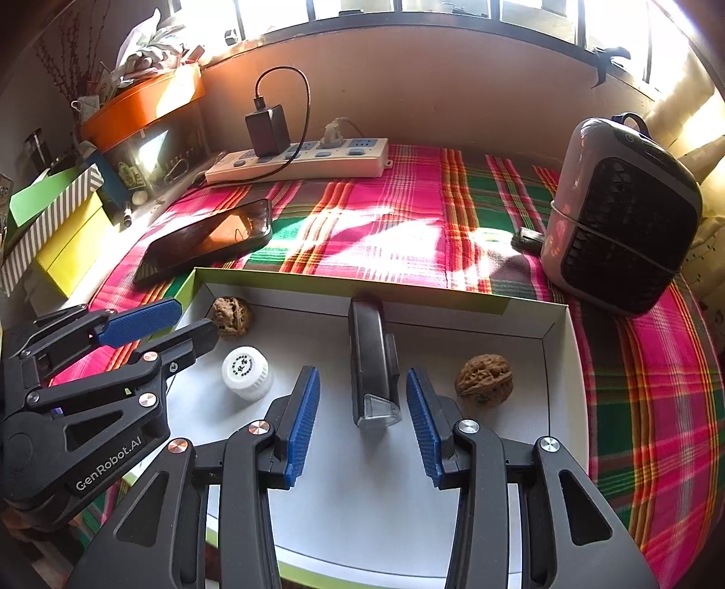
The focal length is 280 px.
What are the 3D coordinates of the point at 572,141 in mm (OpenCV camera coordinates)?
(134, -103, 115)

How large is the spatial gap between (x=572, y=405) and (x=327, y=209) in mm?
251

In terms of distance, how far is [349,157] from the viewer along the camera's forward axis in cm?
28.4

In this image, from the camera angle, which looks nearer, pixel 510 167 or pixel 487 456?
pixel 487 456

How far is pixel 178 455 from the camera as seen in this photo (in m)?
0.057

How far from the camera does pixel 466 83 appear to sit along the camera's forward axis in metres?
0.285

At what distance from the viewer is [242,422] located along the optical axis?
5.45 inches

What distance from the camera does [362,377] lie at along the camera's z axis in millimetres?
121

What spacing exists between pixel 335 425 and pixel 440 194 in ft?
0.787

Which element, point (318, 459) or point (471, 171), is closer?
point (318, 459)

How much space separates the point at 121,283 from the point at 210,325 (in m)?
0.225

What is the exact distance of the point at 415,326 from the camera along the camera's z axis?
0.166 meters

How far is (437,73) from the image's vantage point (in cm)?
28.8

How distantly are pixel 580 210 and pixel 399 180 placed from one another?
20.7 centimetres

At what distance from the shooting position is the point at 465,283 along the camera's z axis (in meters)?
0.188

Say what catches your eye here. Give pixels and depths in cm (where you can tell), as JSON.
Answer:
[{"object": "small white bottle", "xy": [247, 372], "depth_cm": 13.8}, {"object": "small grey heater", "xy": [621, 213]}]

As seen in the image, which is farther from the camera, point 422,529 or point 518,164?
point 518,164

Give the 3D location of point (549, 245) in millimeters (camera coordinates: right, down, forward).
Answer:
(135, -42, 163)
